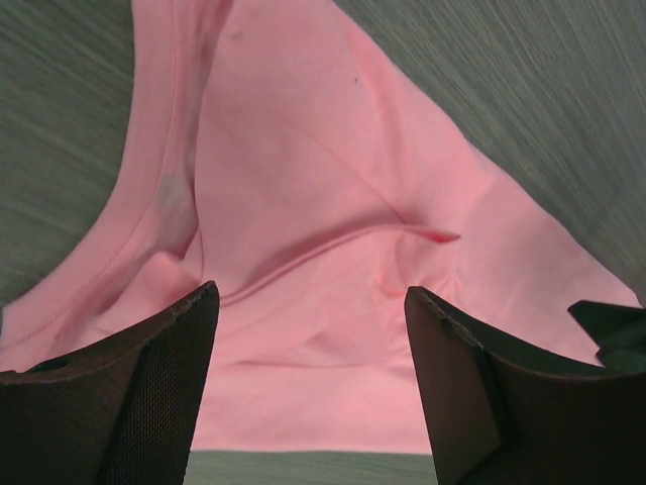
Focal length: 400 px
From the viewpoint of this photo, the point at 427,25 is 21.3cm away.
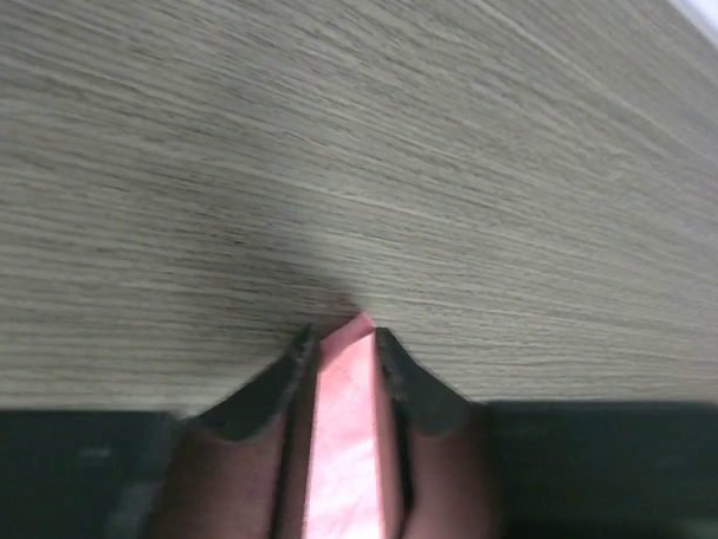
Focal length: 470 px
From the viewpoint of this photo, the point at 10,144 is 10.2cm away.
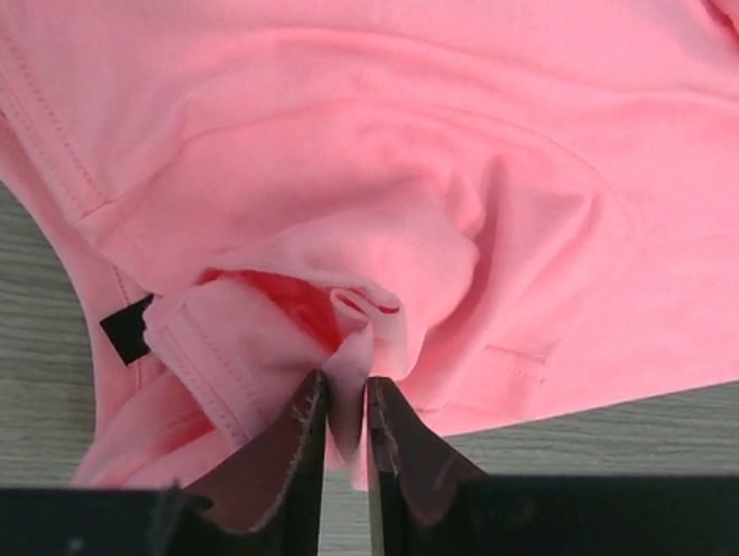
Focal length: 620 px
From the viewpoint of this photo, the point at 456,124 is 20.4cm away.
